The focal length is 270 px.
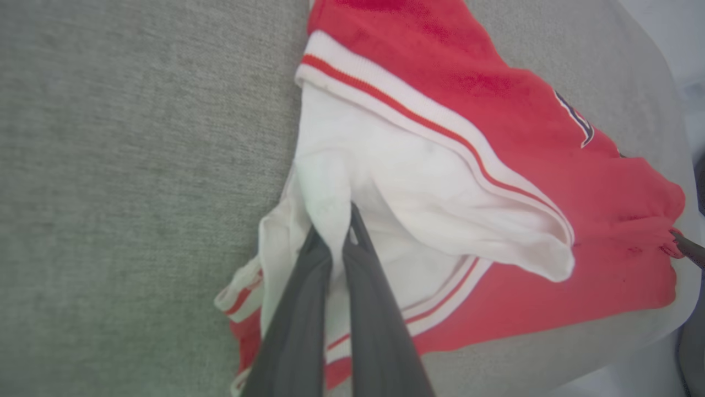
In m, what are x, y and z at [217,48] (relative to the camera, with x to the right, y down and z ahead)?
(-0.052, -0.054, 0.103)

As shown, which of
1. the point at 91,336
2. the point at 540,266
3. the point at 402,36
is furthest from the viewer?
the point at 540,266

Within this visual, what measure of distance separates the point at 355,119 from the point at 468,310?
0.405 feet

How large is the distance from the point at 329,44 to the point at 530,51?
0.163 metres

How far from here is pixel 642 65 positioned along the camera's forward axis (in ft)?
0.969

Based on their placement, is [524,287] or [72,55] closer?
[72,55]

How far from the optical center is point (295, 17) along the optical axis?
0.118m

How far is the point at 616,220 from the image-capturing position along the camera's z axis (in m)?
0.212

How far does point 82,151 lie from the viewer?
0.084m

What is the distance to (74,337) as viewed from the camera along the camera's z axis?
8.1 centimetres

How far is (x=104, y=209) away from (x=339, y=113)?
9.0 centimetres

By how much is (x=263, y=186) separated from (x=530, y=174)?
0.161 metres

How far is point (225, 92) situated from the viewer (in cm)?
10.3

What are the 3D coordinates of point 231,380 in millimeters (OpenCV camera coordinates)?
(-46, 74, 100)

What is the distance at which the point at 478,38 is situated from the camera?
5.71 inches

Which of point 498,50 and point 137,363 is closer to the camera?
point 137,363

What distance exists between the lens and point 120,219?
8.8 cm

